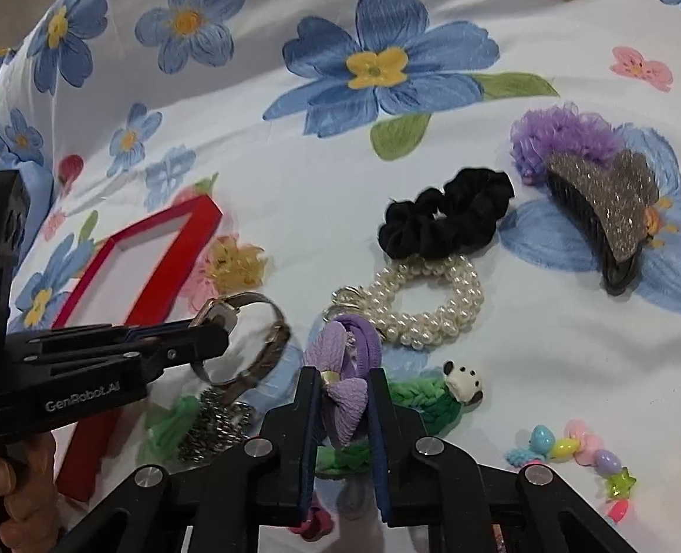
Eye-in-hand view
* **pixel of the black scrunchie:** column 445, row 223
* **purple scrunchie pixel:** column 560, row 133
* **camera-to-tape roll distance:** Not in the image.
